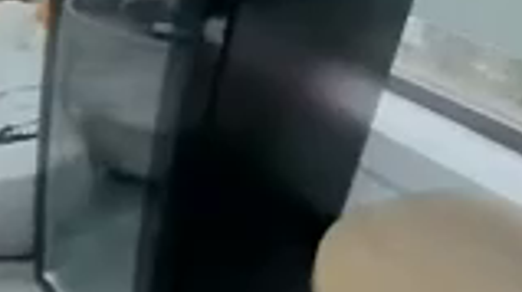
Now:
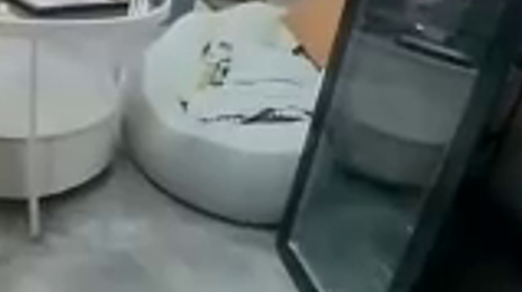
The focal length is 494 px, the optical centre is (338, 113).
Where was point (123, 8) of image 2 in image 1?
out of view
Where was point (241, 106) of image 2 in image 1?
out of view
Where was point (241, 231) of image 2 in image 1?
out of view
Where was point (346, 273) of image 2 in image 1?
out of view
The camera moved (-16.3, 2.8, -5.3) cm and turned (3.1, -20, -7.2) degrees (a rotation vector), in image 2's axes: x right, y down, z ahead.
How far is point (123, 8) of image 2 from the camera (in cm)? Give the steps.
Match in image 1: out of view, so can't triangulate
Depth by eye ≈ 87.2 cm
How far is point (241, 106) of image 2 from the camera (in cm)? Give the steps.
Match in image 1: out of view, so can't triangulate
Depth by eye ≈ 120.6 cm
